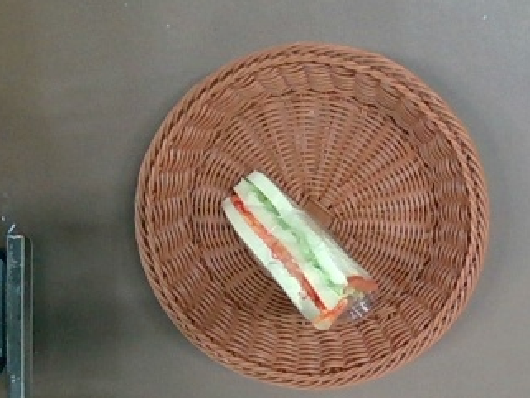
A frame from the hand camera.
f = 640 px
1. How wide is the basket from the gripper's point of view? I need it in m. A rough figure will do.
0.29m
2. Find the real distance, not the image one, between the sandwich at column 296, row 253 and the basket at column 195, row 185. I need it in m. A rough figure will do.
0.13m
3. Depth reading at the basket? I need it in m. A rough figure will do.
0.57m
